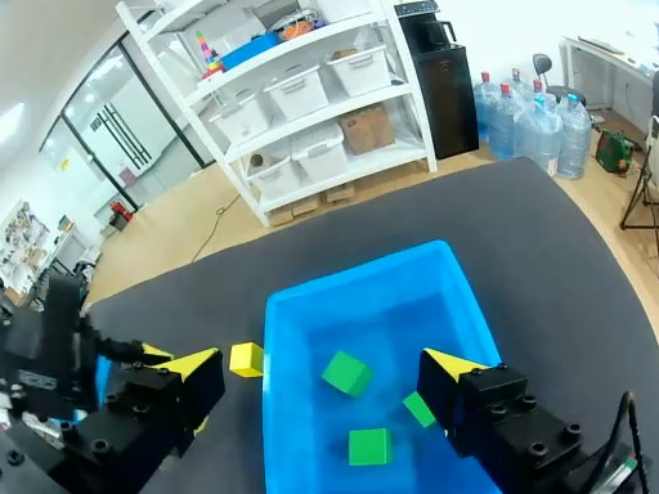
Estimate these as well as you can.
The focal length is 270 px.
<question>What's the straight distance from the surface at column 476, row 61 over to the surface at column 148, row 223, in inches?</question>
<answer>150.7 inches.</answer>
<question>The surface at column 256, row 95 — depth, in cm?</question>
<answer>124.1 centimetres.</answer>
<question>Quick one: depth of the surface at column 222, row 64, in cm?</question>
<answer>107.8 centimetres.</answer>
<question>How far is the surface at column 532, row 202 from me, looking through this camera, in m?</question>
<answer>0.277 metres.</answer>
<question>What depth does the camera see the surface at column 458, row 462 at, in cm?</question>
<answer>14.6 centimetres.</answer>
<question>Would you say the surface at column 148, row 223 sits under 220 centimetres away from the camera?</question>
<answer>No.</answer>
